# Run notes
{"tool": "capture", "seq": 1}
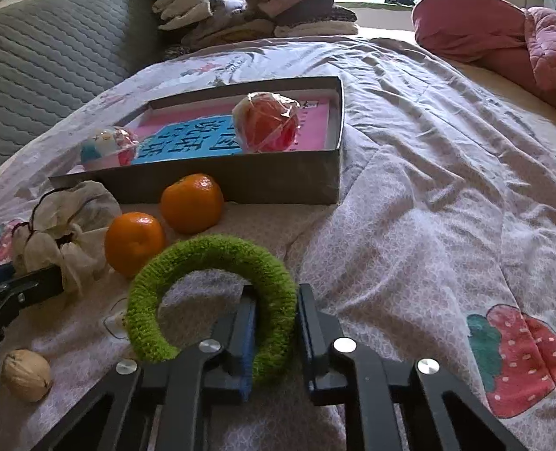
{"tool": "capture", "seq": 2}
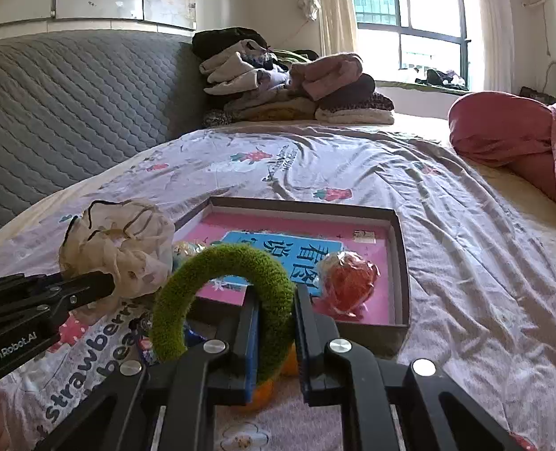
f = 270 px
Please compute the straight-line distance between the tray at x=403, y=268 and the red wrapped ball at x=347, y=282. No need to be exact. 8 cm
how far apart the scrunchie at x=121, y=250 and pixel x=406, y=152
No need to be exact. 70 cm
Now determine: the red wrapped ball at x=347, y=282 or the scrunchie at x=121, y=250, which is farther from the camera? the red wrapped ball
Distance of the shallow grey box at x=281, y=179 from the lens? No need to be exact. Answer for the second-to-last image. 17 cm
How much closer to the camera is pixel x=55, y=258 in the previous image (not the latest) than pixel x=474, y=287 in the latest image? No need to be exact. 13 cm
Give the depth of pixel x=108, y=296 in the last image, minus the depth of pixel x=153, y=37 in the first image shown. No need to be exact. -90 cm
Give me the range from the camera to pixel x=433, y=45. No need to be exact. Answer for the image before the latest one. 58 cm
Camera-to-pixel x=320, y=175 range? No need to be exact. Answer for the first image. 17 cm
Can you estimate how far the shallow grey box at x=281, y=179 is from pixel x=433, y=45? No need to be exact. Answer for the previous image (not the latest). 79 cm
